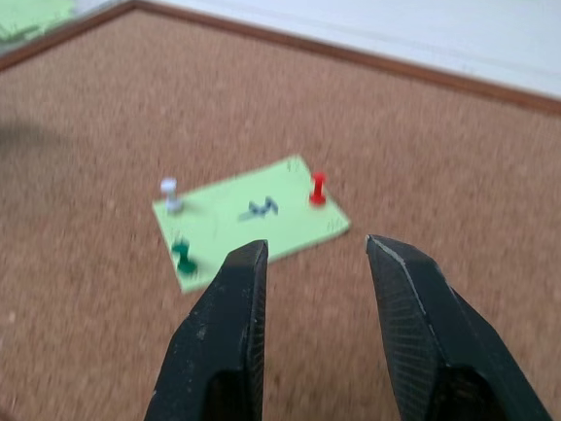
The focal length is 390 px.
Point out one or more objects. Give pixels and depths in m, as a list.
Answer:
- white pushpin (170,192): 0.167 m
- green pushpin (183,258): 0.152 m
- red pushpin (318,188): 0.174 m

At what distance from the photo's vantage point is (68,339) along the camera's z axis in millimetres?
133

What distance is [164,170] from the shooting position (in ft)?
0.629

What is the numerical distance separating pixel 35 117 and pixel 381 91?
210 millimetres

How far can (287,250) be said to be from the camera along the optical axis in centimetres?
16.0

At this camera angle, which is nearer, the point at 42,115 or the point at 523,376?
the point at 523,376

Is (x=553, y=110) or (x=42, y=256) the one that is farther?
(x=553, y=110)

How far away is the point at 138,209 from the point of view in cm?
17.4

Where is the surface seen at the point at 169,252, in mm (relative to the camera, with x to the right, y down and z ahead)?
(-46, 17, 159)

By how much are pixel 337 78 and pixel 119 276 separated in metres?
0.184

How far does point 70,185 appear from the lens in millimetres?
184

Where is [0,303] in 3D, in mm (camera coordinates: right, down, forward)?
(-105, 35, 141)

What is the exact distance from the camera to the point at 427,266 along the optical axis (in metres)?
0.076

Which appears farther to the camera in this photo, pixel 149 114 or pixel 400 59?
pixel 400 59

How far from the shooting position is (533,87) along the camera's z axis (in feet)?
0.860

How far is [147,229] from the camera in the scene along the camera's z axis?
0.547 feet

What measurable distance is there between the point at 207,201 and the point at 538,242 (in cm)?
14.9

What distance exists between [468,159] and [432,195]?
0.038m
